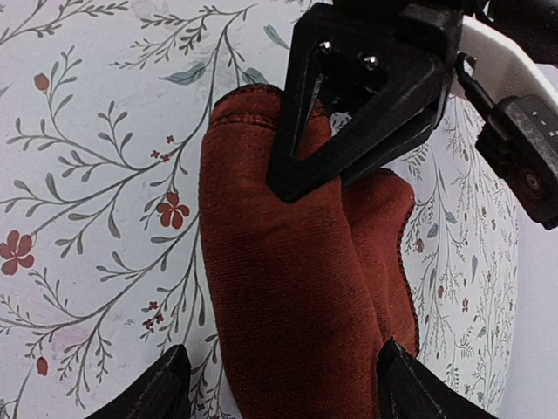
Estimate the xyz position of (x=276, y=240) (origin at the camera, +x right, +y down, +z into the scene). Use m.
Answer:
(-0.001, 0.012, 0.107)

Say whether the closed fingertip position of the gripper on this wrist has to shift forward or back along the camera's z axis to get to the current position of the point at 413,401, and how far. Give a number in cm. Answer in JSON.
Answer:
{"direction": "back", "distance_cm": 3.0}

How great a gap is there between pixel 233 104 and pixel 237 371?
112mm

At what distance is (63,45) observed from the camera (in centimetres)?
10.5

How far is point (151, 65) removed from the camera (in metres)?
0.130

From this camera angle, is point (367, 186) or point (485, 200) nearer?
point (367, 186)

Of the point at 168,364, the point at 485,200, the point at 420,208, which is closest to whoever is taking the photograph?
the point at 168,364

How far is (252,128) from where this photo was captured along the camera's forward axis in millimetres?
115

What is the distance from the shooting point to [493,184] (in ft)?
1.138

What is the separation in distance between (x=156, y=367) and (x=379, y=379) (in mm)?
75

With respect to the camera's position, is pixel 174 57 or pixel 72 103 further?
pixel 174 57

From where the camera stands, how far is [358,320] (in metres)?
0.102

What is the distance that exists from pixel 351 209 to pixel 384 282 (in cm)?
4.4

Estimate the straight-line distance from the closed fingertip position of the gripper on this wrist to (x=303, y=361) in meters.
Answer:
0.012

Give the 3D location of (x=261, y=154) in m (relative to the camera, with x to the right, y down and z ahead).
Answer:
(-0.007, -0.021, 0.115)

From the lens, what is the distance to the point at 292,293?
104 mm

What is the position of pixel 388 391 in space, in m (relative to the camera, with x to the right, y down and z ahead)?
(0.036, 0.061, 0.081)

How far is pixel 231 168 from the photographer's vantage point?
0.113 metres

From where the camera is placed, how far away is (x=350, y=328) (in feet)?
0.329

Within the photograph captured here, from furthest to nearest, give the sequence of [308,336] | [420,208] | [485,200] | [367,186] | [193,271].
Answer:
1. [485,200]
2. [420,208]
3. [367,186]
4. [193,271]
5. [308,336]

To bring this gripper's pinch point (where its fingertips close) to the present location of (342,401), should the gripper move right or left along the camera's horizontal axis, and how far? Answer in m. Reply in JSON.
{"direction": "right", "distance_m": 0.022}

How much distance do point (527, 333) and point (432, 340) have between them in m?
0.319

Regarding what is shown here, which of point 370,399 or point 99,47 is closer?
point 370,399

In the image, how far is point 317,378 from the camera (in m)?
0.098

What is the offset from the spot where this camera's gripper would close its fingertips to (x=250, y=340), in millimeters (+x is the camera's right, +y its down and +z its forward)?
(-13, 0, 15)

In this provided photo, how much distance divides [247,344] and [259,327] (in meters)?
0.010
